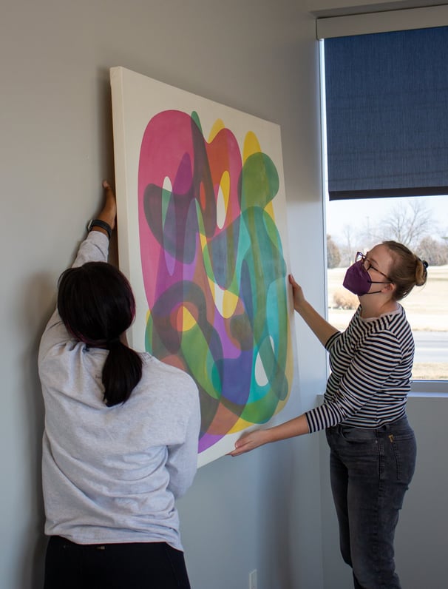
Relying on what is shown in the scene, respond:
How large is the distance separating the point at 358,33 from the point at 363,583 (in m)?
2.36

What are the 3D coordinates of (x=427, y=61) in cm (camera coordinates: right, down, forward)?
(96, -109, 298)

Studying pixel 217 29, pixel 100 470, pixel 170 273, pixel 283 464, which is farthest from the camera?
pixel 283 464

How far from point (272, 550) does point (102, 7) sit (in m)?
2.03

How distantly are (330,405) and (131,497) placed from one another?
951mm

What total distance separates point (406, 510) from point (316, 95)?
1.98m

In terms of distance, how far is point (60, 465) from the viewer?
51.6 inches

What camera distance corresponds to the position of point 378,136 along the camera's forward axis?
302 centimetres

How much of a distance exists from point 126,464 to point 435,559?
2.14 meters

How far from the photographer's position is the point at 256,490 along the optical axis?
2.38 m

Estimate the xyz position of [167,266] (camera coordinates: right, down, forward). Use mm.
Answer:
(-152, -77, 1710)

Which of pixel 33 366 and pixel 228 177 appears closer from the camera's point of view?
pixel 33 366

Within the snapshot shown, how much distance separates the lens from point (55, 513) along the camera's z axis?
1.33 meters

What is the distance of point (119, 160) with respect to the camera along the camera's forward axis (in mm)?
1564

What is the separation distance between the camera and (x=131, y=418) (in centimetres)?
131

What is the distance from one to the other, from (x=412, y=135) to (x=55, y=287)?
7.02 ft

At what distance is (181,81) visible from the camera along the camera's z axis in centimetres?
189

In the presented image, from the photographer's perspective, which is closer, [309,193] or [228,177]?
[228,177]

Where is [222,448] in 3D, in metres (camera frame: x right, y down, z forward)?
(0.00, 0.46, 1.92)

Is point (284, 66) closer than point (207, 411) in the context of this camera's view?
No

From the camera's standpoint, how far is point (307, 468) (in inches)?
113

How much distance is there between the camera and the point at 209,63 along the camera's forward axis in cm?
204

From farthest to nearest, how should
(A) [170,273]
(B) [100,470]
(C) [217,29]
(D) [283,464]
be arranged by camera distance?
(D) [283,464] > (C) [217,29] > (A) [170,273] > (B) [100,470]
